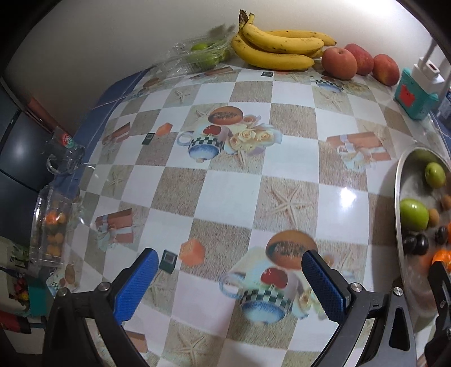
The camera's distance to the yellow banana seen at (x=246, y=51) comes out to 247 mm.
